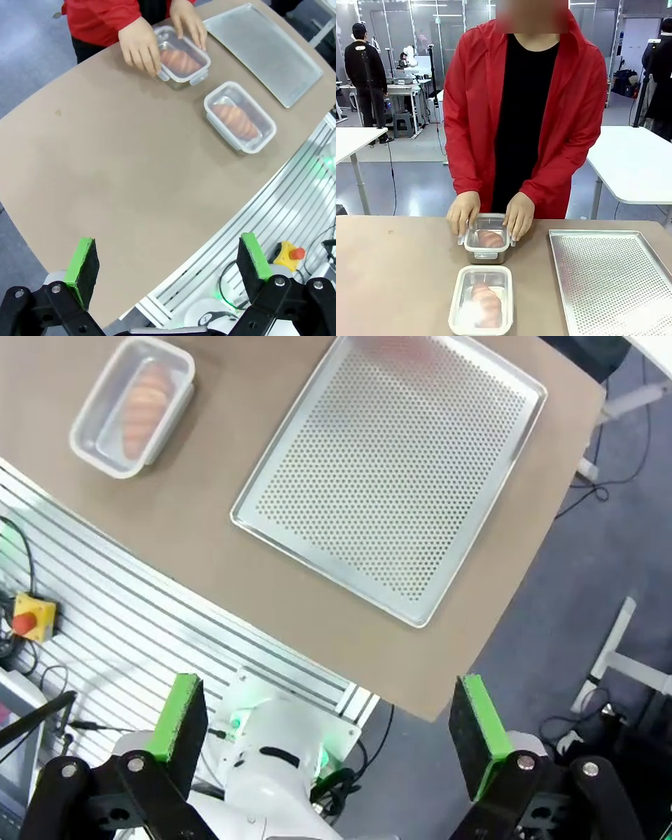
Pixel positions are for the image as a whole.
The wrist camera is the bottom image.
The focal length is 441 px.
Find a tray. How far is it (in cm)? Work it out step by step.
Position in the image: (390, 456)
Edge pixels: (296, 398), (491, 511)
Apparent span = √((491 - 296)² + (511 - 398)²) = 225 px
True span ≈ 31.2 cm
Distance = focal length · true span / apparent span = 441 · 31.2 / 225 = 61.2 cm
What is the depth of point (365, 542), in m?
0.592
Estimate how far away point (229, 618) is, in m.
0.738
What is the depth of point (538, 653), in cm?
148.2
